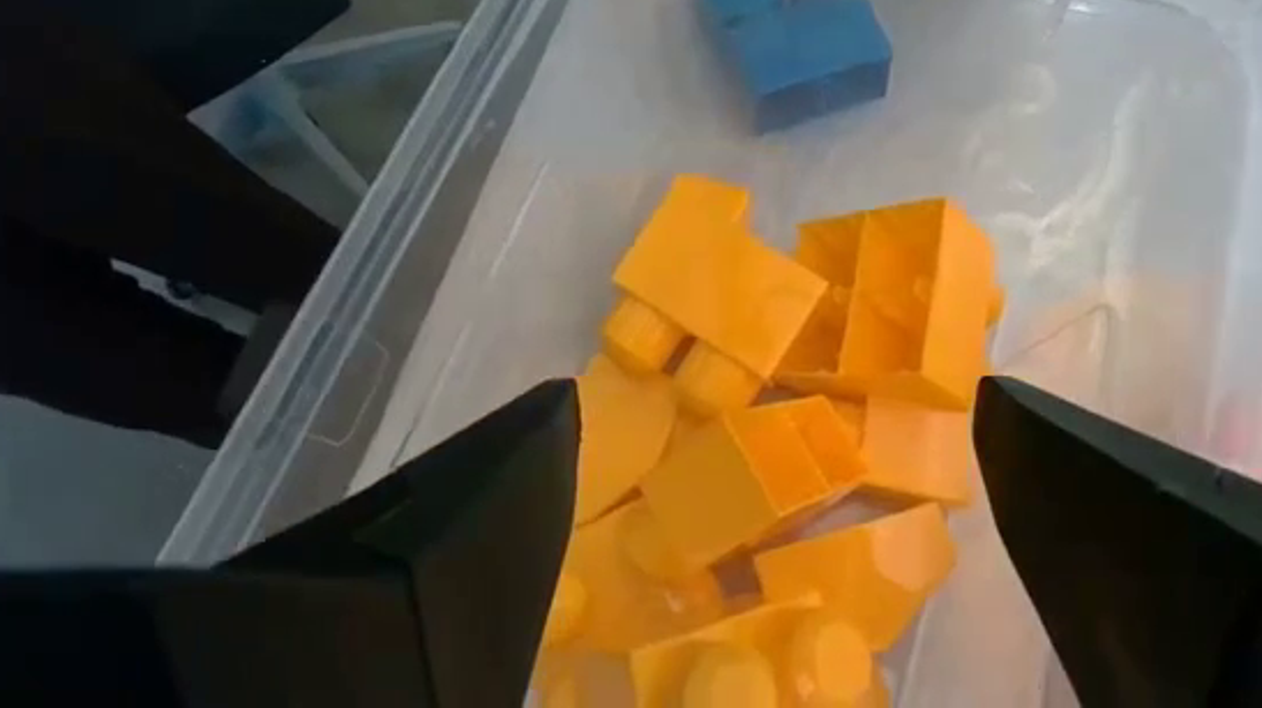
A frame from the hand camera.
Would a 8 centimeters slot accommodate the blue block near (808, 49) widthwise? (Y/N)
Y
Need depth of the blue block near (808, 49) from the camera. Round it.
approx. 32 centimeters
